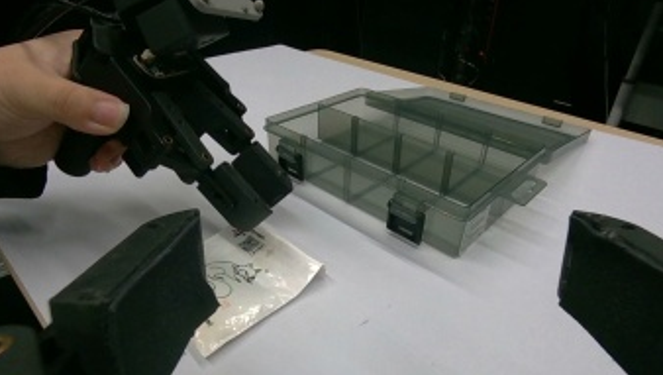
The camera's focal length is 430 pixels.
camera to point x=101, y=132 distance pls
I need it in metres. Point x=101, y=132 sits 0.23 metres from the camera.
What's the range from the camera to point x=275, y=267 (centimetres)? Point x=275, y=267 sits 26 centimetres from the camera.
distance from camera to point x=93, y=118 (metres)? Relative to the camera, point x=93, y=118 sits at a depth of 0.22 metres.
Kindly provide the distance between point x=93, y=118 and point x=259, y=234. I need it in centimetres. From point x=93, y=118 to point x=259, y=234 it is 12 centimetres.
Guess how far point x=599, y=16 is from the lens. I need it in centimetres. In this image, the depth of point x=599, y=16 is roughly 149 centimetres.
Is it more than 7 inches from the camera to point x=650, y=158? yes
